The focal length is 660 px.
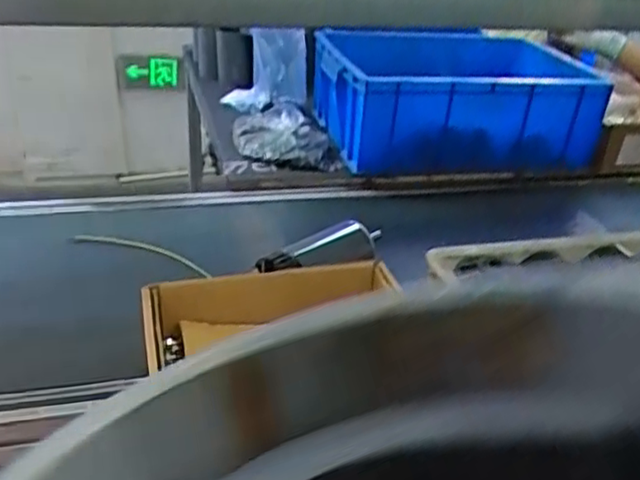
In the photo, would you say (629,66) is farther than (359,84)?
Yes

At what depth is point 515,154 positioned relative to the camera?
1.260 metres

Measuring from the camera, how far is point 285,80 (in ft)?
4.936

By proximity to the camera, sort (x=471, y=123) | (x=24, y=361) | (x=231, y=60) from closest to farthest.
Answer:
(x=24, y=361) < (x=471, y=123) < (x=231, y=60)

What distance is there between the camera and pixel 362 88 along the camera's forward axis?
3.676 feet

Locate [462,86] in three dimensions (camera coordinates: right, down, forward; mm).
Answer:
(252, -271, 1168)

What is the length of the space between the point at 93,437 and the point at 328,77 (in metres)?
0.807

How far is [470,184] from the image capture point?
1311 mm

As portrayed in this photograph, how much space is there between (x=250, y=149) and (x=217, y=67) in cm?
41.2

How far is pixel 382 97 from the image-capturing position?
3.832ft

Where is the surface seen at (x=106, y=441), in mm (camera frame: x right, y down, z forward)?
(-215, 203, 666)

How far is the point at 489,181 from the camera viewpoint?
1.305 metres

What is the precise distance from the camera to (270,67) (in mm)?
1429

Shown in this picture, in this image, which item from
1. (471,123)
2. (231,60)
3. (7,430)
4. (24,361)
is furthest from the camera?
(231,60)

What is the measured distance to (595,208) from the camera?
1.332 metres

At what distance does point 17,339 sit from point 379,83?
701mm

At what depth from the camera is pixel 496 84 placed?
1193mm

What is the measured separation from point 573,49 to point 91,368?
1329mm

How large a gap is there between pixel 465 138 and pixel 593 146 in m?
0.253

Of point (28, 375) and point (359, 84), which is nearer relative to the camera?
point (28, 375)

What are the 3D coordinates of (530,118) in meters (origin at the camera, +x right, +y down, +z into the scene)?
(0.388, -0.223, 1.220)

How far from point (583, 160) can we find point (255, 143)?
634 mm

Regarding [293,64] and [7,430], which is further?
[293,64]
